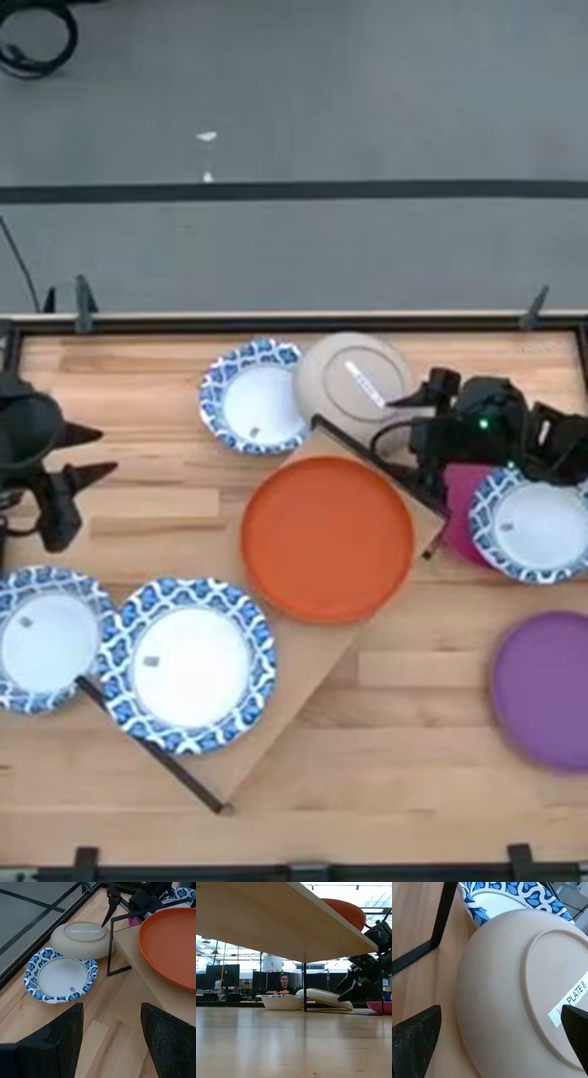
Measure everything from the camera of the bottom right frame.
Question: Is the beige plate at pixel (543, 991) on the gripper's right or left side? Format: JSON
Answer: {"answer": "right"}

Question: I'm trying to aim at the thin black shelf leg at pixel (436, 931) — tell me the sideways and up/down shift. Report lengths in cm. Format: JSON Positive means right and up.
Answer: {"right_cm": -6.0, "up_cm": 4.0}

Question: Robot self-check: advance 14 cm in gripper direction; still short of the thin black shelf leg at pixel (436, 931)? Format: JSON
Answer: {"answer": false}

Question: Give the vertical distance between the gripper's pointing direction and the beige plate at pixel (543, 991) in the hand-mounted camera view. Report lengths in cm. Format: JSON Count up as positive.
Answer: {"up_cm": 0.4}

